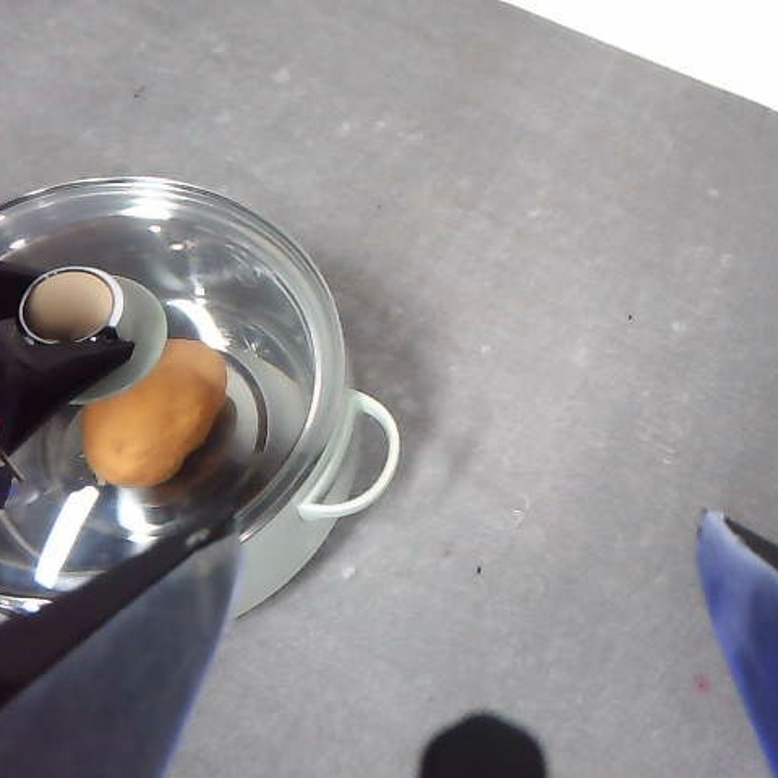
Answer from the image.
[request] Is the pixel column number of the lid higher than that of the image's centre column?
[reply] no
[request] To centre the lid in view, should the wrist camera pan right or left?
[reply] left
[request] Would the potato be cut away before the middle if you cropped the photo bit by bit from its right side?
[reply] no
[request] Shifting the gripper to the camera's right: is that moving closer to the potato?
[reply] no
